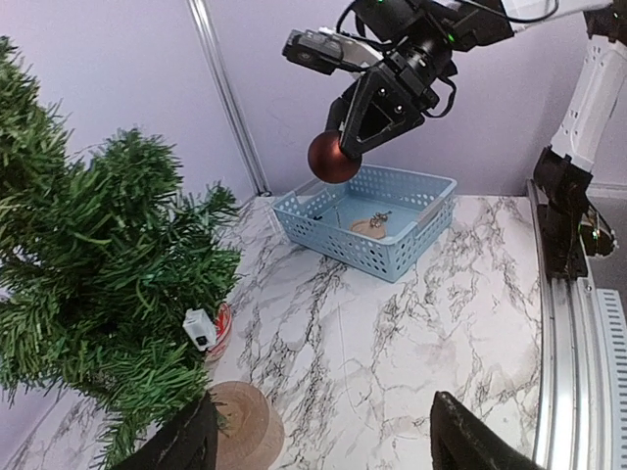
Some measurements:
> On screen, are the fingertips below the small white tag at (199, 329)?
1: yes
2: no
1
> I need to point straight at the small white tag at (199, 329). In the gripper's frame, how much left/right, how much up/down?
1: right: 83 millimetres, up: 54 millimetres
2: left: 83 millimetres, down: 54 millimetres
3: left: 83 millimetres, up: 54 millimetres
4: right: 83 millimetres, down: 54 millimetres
2
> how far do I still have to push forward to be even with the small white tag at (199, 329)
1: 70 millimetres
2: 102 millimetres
2
